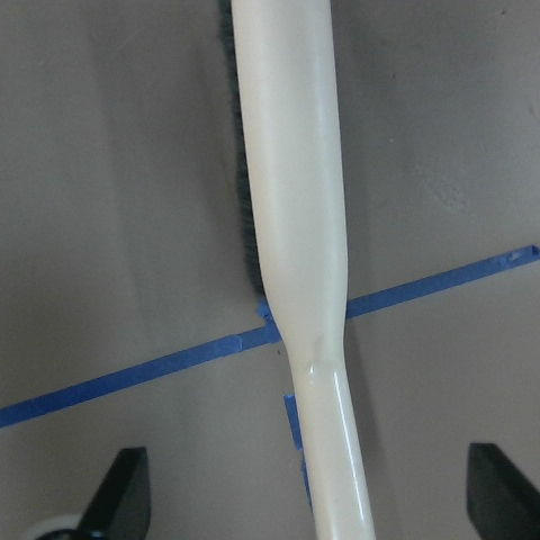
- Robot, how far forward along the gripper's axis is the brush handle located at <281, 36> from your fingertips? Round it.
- about 0.05 meters
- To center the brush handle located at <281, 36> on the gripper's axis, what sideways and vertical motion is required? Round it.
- 0.01 meters to the left, 0.14 meters up
